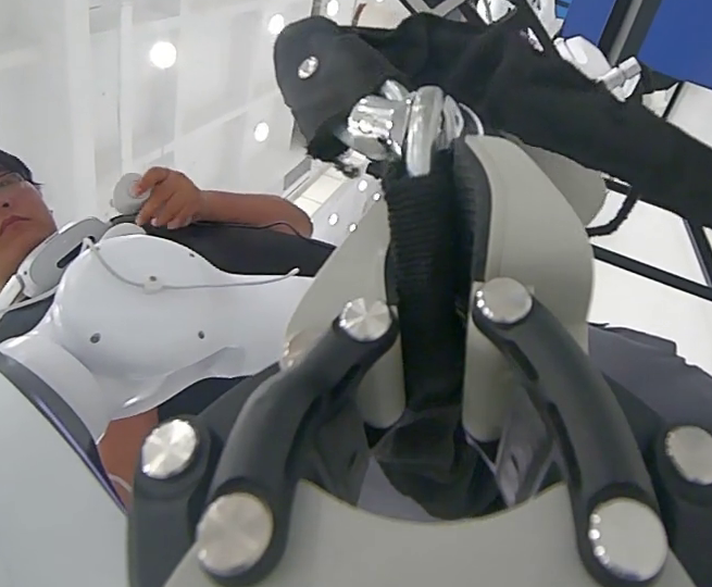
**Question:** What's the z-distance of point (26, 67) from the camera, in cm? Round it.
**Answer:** 373 cm

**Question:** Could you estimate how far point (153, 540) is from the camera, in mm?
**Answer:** 74 mm

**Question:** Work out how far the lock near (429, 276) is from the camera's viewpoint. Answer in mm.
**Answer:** 106 mm

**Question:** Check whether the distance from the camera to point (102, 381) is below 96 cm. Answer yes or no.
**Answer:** yes

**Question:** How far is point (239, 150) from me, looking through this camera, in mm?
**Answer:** 5753 mm

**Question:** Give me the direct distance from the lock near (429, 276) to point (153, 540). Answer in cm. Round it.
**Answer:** 6 cm

